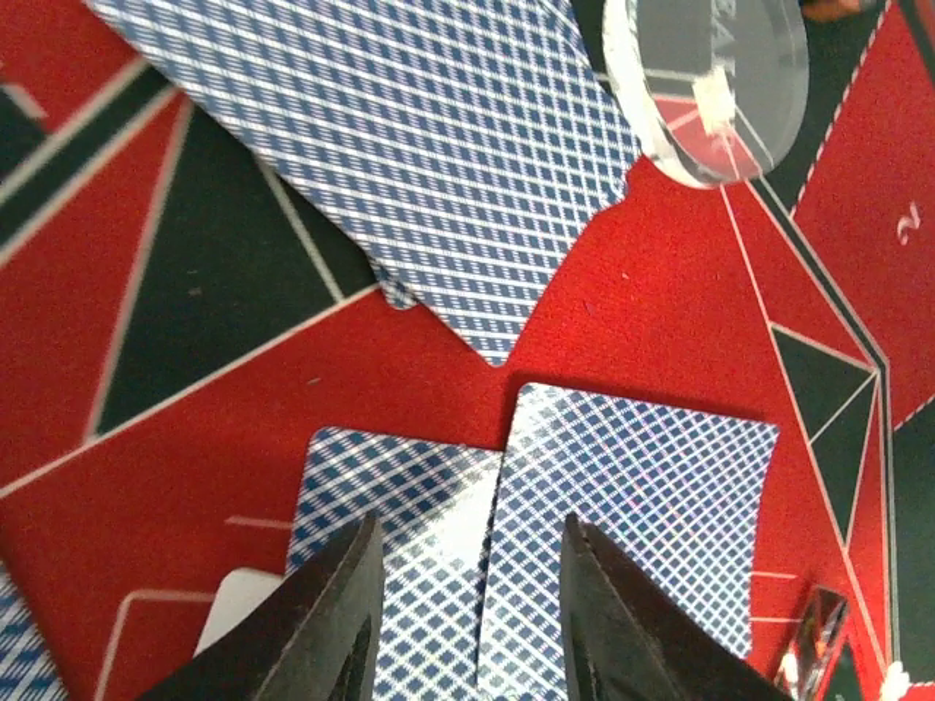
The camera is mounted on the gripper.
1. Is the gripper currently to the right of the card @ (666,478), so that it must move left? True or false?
false
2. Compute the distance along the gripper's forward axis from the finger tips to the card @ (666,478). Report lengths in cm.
3.9 centimeters
